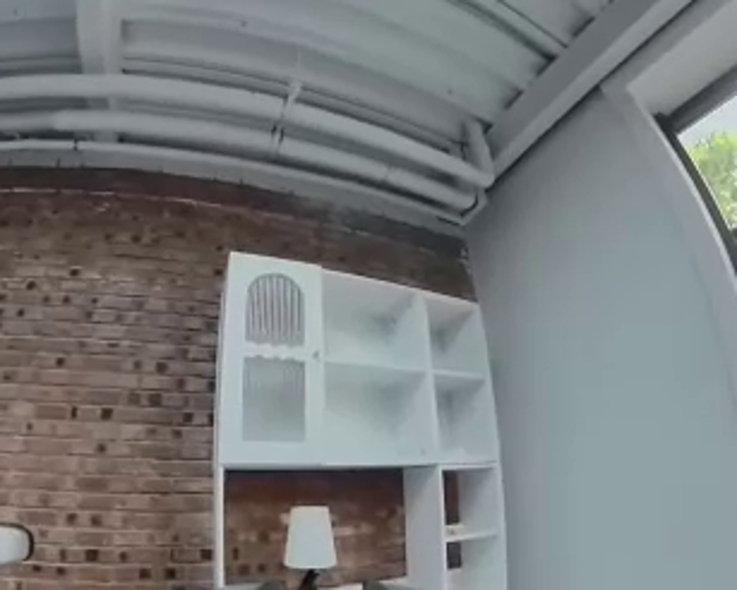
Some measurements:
Is point 337,495 more remote from the camera than point 502,368?
A. No
B. Yes
Answer: A
Is point 397,128 more remote from the camera than point 630,348?
A. Yes
B. No
Answer: A
Is point 450,166 more remote from the camera than point 195,85?
A. Yes
B. No
Answer: A
What's the distance from my viewpoint to point 114,226?
A. 2.0 m
B. 1.4 m
Answer: B
